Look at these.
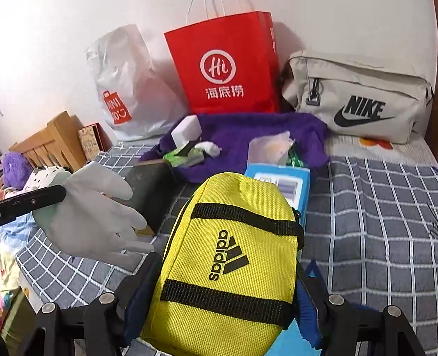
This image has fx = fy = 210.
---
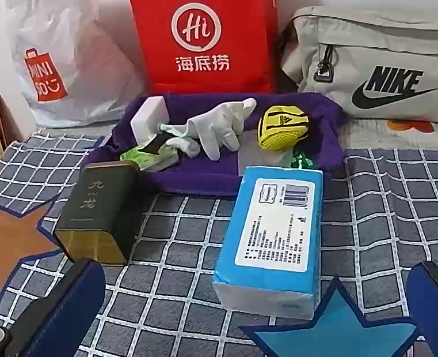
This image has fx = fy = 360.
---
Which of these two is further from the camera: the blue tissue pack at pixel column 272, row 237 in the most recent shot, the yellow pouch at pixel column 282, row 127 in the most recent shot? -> My answer is the yellow pouch.
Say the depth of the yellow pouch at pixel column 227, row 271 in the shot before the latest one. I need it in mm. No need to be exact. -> It's 89 mm away.
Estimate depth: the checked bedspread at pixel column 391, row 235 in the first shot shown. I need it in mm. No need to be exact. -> Approximately 214 mm.
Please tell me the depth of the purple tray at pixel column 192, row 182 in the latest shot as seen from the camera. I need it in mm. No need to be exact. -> It's about 447 mm away.
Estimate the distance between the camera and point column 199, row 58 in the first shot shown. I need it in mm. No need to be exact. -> Roughly 445 mm.
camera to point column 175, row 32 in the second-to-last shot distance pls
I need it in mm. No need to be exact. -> 416 mm from the camera.
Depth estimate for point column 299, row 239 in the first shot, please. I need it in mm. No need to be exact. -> About 106 mm from the camera.
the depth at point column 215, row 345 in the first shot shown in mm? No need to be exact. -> Roughly 63 mm from the viewpoint.
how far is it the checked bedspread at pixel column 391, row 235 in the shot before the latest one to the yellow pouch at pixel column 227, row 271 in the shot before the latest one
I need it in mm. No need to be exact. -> The distance is about 265 mm.
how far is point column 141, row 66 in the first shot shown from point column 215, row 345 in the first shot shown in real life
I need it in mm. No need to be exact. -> They're about 552 mm apart.
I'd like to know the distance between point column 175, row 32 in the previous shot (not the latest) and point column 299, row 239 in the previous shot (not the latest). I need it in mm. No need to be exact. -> That's roughly 511 mm.
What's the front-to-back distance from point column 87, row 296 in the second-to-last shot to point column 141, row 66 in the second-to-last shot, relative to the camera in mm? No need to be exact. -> Point column 141, row 66 in the second-to-last shot is 206 mm farther back.
